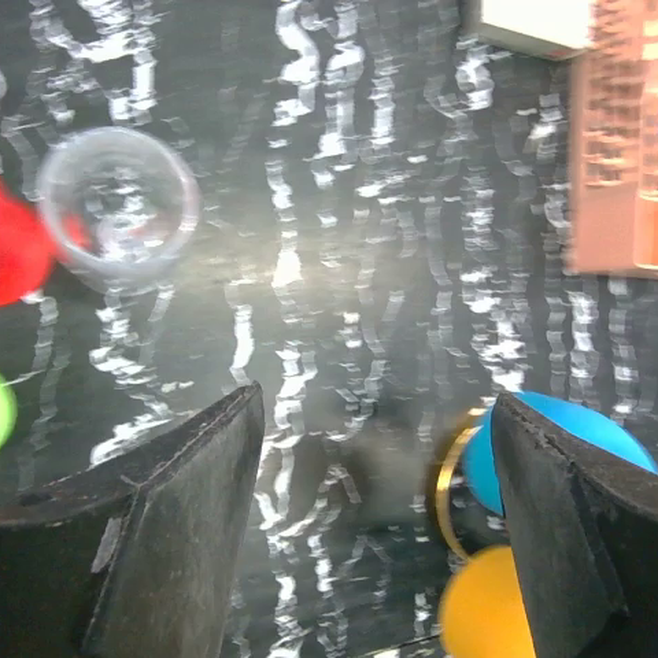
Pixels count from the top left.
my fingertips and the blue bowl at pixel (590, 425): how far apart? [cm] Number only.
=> 20
